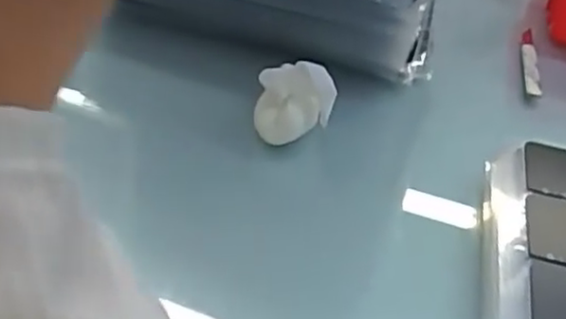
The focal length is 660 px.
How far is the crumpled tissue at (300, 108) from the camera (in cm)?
44.1
